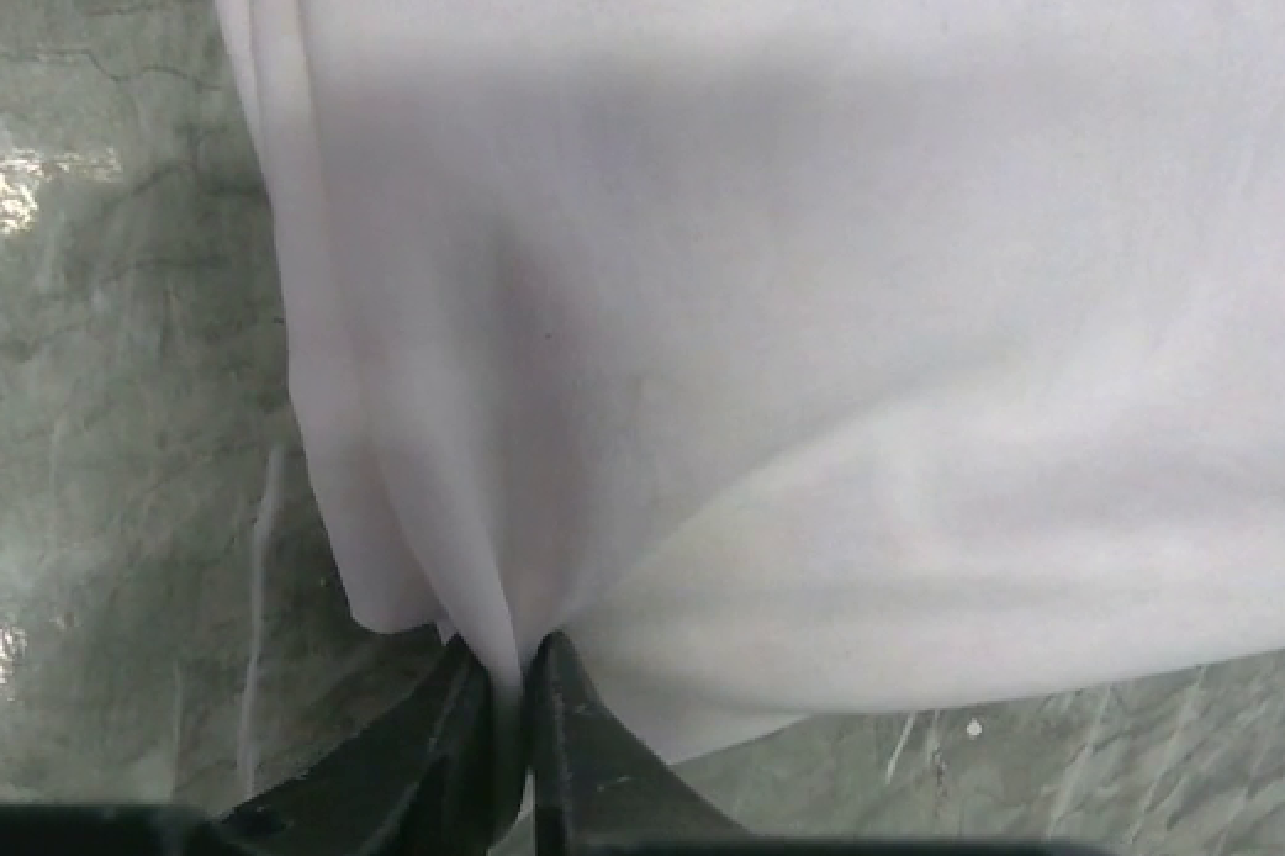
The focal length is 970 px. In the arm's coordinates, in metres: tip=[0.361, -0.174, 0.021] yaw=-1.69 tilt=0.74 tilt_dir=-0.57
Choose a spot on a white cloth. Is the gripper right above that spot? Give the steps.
White cloth: pixel (807, 319)
Where the gripper would land: (510, 643)
Offset right in the picture ≈ 0.046 m
Offset up in the picture ≈ 0.051 m
Picture right, in the arm's axes = (cos(yaw), sin(yaw)) = (cos(-1.69), sin(-1.69)) = (-0.119, -0.993)
Picture up, in the arm's axes = (-sin(yaw), cos(yaw)) = (0.993, -0.119)
Move = offset right * picture right + offset up * picture up = 0.046 * (-0.119, -0.993) + 0.051 * (0.993, -0.119) = (0.045, -0.052) m
Goal = tip + move = (0.361, -0.174) + (0.045, -0.052) = (0.406, -0.226) m
Distance to move = sqrt(0.045^2 + (-0.052)^2) = 0.069 m
Lined up (within 0.02 m)? 0.069 >= 0.02, so no
